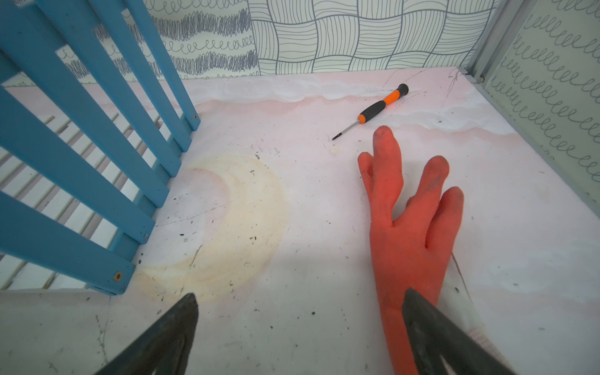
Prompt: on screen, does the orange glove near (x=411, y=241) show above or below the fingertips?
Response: In the picture, the orange glove near (x=411, y=241) is above the fingertips.

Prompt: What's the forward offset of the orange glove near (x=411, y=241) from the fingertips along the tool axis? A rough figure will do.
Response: About 5 cm.

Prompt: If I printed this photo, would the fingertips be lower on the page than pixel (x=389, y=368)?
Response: No.

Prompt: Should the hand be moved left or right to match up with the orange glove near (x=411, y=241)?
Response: The orange glove near (x=411, y=241)? right.

